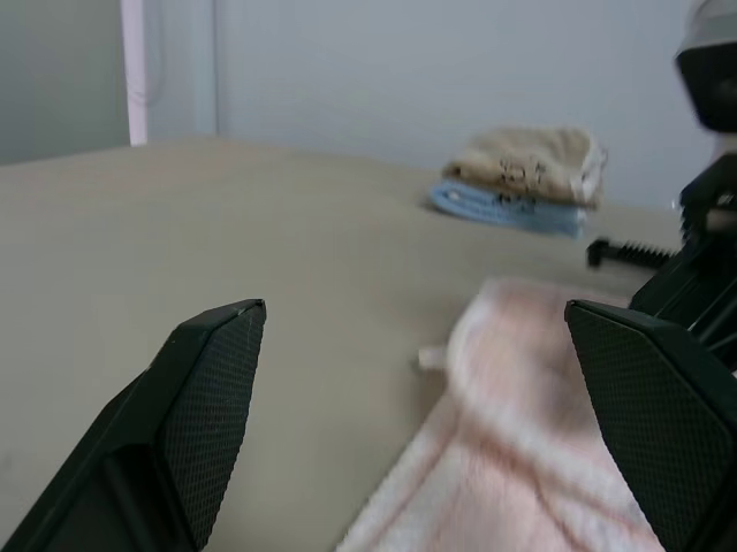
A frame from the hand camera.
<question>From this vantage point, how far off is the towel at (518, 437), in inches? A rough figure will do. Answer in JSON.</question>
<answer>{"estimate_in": 6}</answer>
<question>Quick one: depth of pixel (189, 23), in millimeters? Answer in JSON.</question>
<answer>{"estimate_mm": 767}</answer>
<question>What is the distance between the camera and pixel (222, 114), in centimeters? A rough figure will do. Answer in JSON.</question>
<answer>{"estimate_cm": 84}</answer>
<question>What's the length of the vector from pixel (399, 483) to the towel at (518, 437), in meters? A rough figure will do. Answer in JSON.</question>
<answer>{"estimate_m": 0.04}</answer>
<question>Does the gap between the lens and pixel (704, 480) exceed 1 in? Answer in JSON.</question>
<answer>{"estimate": true}</answer>
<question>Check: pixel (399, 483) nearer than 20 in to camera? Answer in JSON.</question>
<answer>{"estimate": true}</answer>
